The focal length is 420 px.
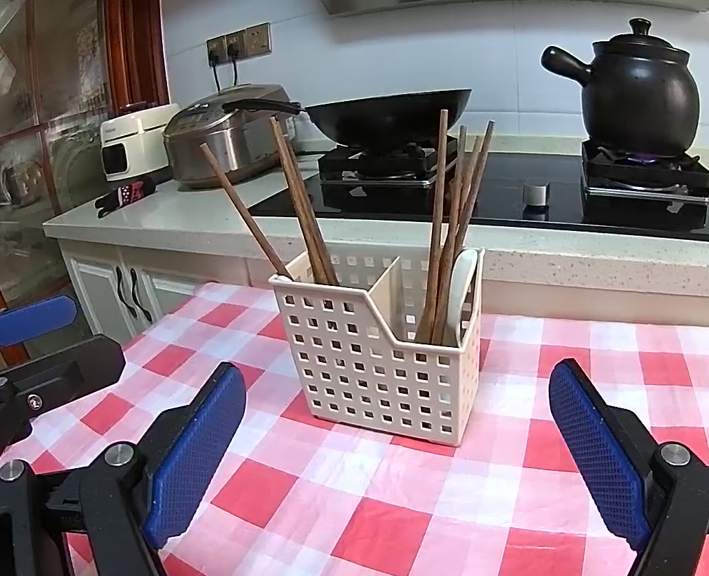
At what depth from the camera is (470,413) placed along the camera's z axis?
362 millimetres

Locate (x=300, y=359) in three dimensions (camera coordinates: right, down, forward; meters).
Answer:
(-0.045, 0.060, 0.351)

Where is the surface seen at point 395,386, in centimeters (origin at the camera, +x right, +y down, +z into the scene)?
(3.0, 7.6, 32.0)

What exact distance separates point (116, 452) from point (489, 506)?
0.907ft

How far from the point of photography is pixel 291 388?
43.4cm

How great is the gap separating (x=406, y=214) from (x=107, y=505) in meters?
0.538

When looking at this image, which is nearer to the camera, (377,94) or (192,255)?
(192,255)

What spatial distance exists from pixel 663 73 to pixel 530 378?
1.600 feet

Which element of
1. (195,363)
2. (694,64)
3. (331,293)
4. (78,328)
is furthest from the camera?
(78,328)

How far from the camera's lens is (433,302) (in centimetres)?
32.7

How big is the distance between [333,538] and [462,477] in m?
0.110

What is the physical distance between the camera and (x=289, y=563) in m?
0.252

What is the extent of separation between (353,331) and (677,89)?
57.7cm

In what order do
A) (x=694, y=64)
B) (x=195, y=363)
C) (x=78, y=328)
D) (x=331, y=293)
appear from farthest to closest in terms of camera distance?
(x=78, y=328)
(x=694, y=64)
(x=195, y=363)
(x=331, y=293)

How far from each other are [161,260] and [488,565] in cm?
74.4

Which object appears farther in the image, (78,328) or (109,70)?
(78,328)

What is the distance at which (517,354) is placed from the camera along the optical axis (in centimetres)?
42.4

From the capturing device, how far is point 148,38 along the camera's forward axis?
1.184m

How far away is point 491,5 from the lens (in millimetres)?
781

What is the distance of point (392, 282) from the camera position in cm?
34.3

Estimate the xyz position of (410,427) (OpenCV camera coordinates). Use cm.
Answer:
(4.5, 11.7, 33.8)

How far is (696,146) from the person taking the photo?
710 mm

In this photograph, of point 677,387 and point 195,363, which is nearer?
point 677,387
